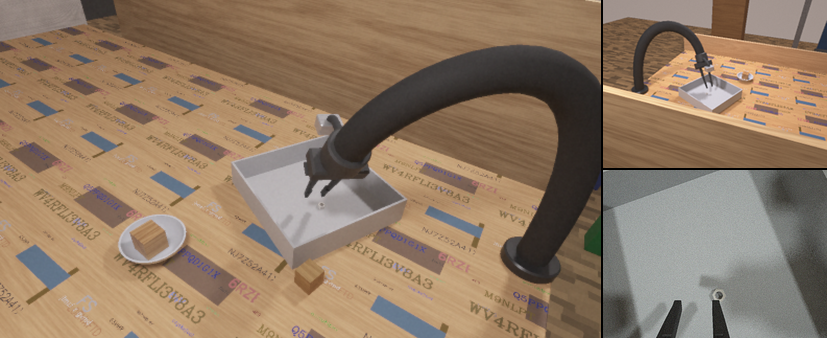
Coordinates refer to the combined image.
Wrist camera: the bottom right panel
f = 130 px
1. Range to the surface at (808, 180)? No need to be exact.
Its depth is about 0.13 m.
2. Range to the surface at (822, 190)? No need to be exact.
Its depth is about 0.12 m.
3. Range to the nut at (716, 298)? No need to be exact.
Its depth is about 0.15 m.
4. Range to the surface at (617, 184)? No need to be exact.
Its depth is about 0.14 m.
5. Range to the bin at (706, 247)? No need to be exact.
Its depth is about 0.16 m.
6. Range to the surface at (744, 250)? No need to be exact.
Its depth is about 0.16 m.
